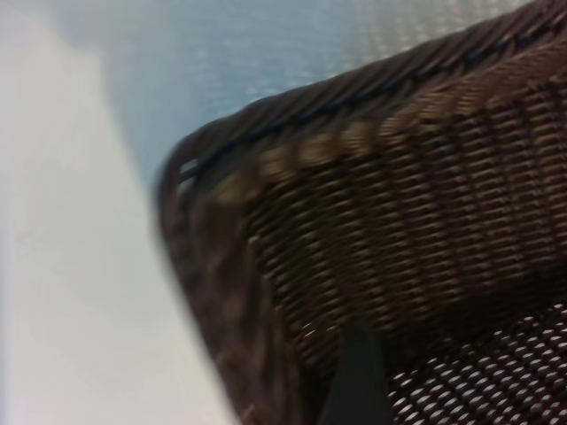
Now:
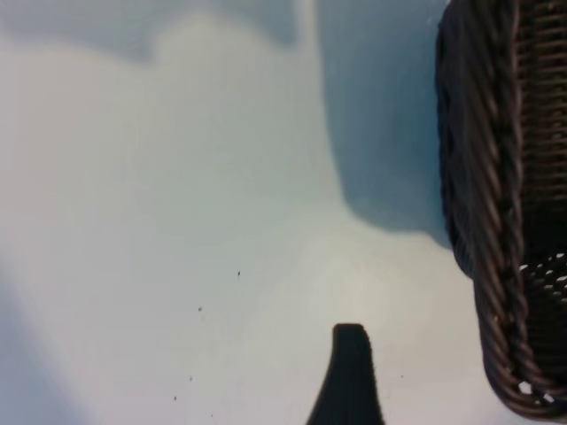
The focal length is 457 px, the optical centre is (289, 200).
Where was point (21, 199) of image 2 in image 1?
out of view
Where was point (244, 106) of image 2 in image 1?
out of view
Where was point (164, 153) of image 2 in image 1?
out of view
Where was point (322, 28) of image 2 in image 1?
out of view
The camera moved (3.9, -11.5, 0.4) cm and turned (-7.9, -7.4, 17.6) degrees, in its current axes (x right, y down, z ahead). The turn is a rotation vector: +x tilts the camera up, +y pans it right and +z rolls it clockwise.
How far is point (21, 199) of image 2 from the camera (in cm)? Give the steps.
In image 1: out of view, so can't triangulate
Depth ~ 17.3 cm
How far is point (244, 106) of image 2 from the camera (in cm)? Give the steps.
In image 1: out of view, so can't triangulate
Depth ~ 18.0 cm
